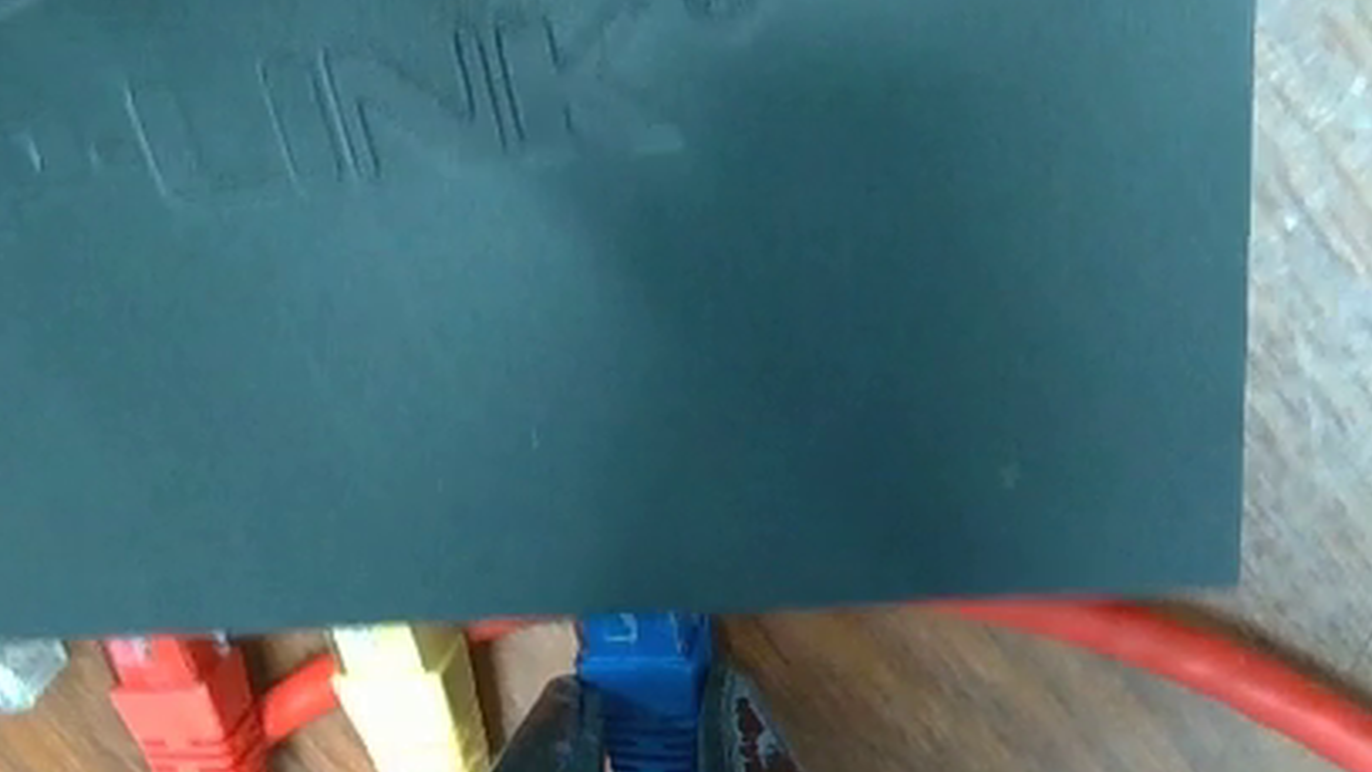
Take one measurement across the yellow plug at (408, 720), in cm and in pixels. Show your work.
True span ~ 1.4 cm
Edges: (359, 732), (477, 705)
Span in the image = sqrt((477 - 359)**2 + (732 - 705)**2) = 121 px
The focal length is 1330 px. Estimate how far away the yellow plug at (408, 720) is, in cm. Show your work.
Depth = focal length * true span / span in the image = 1330 * 1.4 / 121 = 15.4 cm
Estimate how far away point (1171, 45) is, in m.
0.09
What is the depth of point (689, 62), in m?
0.09
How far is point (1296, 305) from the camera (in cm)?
12.4
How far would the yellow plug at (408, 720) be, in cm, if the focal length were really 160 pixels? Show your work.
Depth = focal length * true span / span in the image = 160 * 1.4 / 121 = 1.9 cm
